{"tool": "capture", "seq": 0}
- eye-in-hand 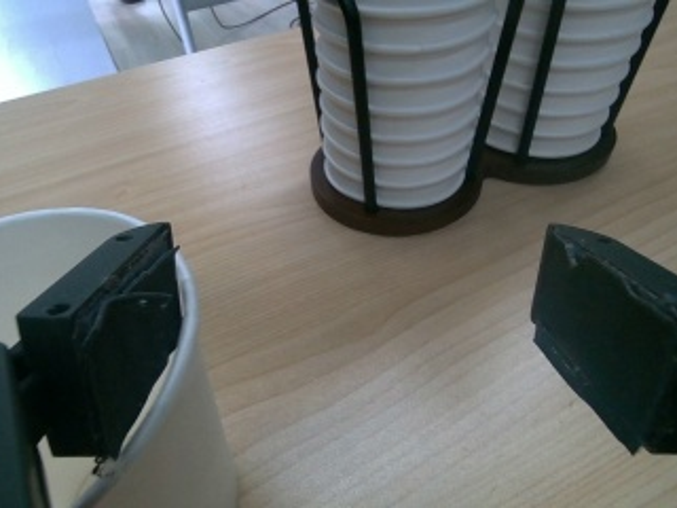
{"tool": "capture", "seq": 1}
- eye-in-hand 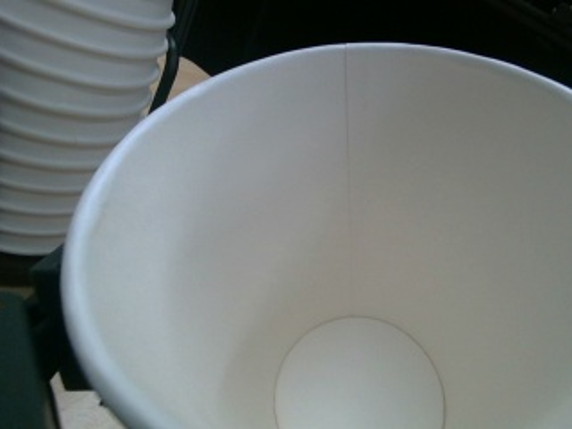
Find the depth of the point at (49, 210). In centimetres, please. Estimated at 19.9 cm.
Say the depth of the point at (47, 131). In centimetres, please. Roughly 17.4 cm.
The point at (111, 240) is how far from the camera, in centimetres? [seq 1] Estimated at 6.9 cm.
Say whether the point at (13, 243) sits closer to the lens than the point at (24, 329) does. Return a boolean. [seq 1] false
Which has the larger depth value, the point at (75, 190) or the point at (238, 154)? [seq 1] The point at (75, 190) is more distant.
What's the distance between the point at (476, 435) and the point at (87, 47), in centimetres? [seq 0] It comes to 180.9 cm.
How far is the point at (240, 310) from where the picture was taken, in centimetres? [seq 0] Around 23.0 cm.
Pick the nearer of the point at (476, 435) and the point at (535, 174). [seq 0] Going with the point at (476, 435).
